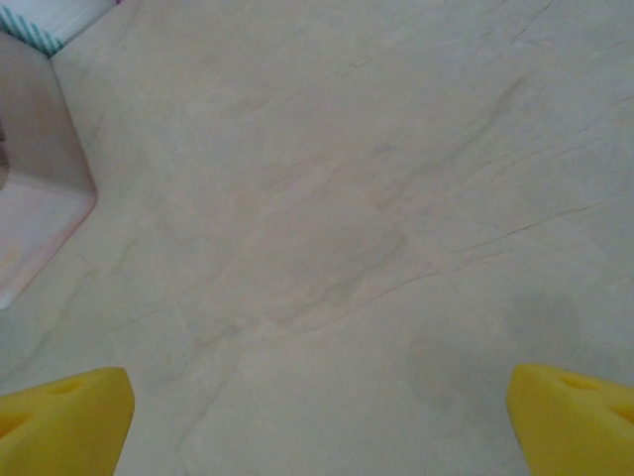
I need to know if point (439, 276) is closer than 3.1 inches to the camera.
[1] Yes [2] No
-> 2
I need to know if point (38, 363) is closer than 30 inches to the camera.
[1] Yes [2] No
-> 1
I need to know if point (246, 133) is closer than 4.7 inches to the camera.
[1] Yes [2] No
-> 2
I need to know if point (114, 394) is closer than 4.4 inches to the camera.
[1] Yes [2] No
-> 1
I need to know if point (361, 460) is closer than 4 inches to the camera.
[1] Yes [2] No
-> 2
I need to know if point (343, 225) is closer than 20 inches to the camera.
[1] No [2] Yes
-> 2
